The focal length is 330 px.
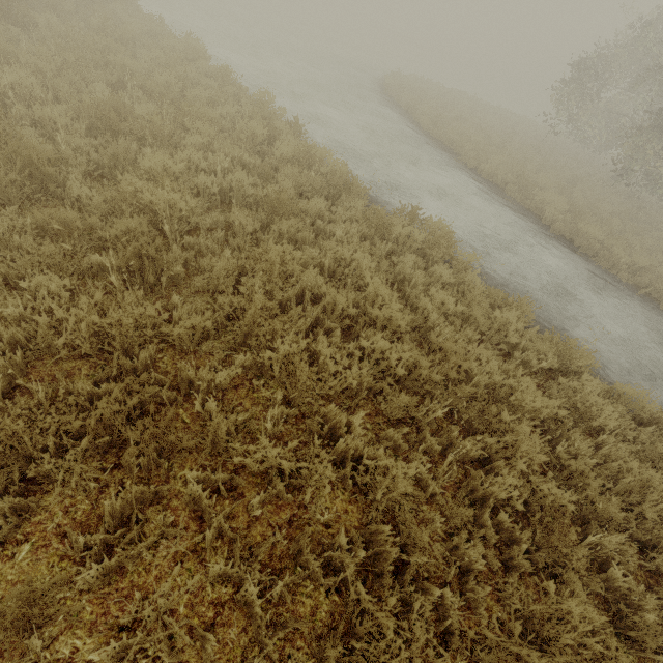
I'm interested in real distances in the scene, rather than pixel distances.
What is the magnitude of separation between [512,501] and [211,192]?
5.99 metres

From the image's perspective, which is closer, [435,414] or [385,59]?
[435,414]

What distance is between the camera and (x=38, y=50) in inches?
242

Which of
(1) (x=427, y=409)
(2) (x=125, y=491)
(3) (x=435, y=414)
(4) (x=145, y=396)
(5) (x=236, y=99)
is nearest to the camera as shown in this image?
(2) (x=125, y=491)

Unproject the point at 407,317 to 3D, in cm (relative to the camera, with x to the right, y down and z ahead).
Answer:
(101, -19, 439)

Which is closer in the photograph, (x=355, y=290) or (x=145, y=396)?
(x=145, y=396)

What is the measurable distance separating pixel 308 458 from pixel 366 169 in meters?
8.82

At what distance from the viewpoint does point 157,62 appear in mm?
8531

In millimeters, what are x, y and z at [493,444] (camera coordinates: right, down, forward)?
(1808, 1265, 3697)

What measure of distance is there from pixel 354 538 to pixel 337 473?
504mm

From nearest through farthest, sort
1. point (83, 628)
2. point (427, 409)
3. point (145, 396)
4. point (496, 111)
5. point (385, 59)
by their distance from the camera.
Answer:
point (83, 628), point (145, 396), point (427, 409), point (496, 111), point (385, 59)

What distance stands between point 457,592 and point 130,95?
9854mm

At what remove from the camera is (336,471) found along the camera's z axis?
3.13 meters

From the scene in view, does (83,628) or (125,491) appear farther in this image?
(125,491)

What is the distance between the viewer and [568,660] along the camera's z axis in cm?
237

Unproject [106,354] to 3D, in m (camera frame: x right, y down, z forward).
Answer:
(-2.11, 0.22, 3.10)

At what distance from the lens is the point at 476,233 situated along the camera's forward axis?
8992 mm

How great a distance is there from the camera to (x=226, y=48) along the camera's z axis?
1477 centimetres

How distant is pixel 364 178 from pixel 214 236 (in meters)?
5.49

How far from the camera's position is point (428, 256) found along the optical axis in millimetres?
6480

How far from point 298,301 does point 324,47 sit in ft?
94.0

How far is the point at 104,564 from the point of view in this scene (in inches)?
84.4

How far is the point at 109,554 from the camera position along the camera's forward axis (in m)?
2.36
